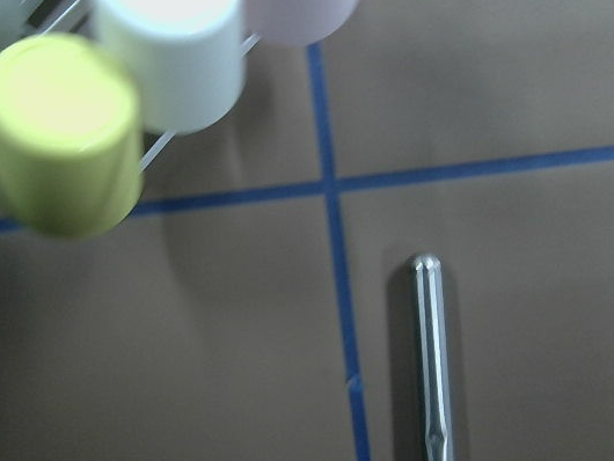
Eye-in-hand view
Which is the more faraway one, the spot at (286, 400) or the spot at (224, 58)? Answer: the spot at (286, 400)
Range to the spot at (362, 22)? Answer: 35.8 centimetres
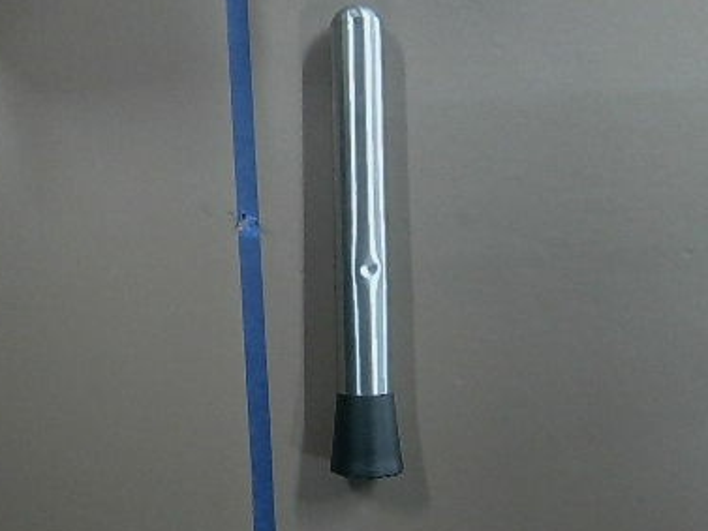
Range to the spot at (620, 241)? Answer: 42.2 centimetres
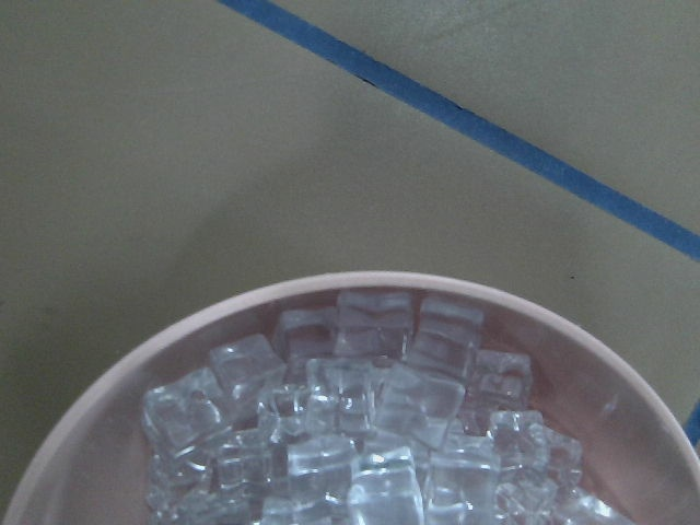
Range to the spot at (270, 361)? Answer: 18.3 centimetres
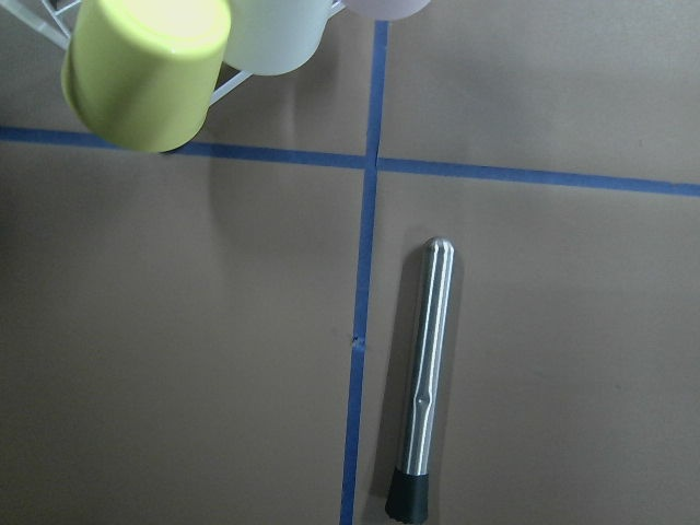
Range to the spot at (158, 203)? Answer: 36.3 centimetres
